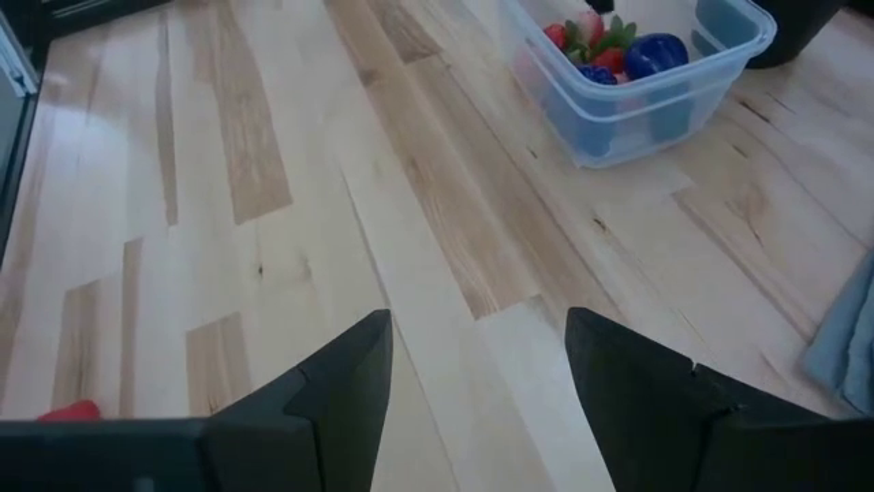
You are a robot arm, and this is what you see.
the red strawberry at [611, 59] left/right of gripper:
right
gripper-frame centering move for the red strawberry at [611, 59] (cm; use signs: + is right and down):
[12, -7]
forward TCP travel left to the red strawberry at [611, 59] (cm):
26
